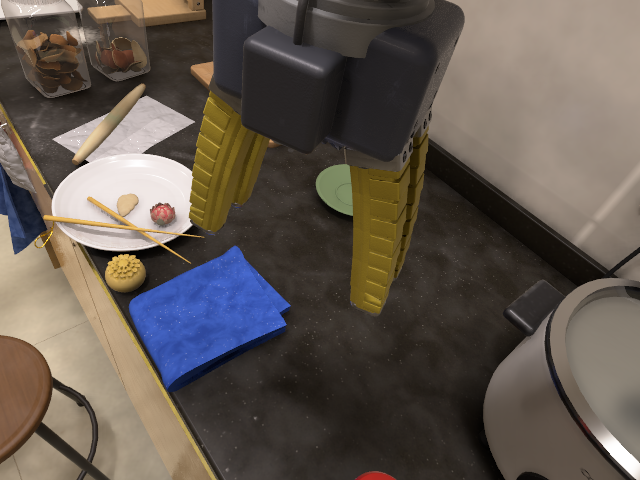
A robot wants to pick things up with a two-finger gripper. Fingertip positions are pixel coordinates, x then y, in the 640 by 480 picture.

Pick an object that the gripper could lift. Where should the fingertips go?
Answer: [[94, 122], [132, 127]]

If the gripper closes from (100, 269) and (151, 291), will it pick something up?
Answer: Yes

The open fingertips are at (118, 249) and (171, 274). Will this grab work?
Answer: No

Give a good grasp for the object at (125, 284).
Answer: [[97, 286], [155, 272]]

